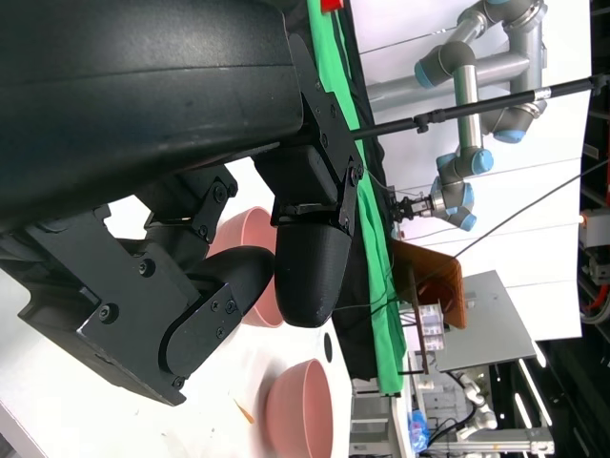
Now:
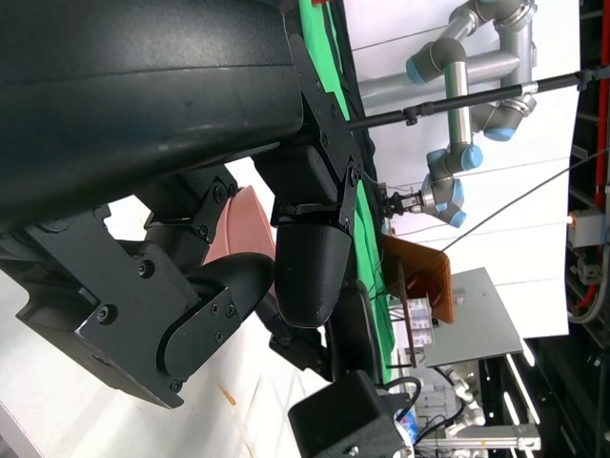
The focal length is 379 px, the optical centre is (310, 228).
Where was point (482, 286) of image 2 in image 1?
[493, 289]
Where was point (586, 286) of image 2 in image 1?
[598, 286]
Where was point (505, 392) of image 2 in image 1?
[516, 393]
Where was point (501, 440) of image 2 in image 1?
[514, 443]
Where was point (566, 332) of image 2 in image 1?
[579, 334]
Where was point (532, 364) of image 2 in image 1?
[543, 366]
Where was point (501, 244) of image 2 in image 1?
[512, 246]
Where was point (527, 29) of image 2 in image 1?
[537, 30]
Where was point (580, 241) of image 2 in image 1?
[592, 241]
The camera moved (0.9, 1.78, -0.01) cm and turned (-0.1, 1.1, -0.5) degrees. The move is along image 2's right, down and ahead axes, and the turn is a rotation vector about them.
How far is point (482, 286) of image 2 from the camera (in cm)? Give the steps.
In image 1: (493, 289)
Lens distortion: small
Corrected for the turn = (493, 289) rotated by (0.1, -1.1, 0.5) degrees = (484, 289)
Shift in y = 289 − 286 = 3 px, too small to triangulate
Depth by eye ≈ 168.6 cm
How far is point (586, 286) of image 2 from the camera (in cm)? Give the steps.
In image 1: (598, 286)
Lens distortion: small
Corrected for the turn = (598, 286) rotated by (0.1, -1.1, 0.5) degrees = (586, 287)
Shift in y = 287 − 286 = 1 px, too small to triangulate
Depth by eye ≈ 460.0 cm
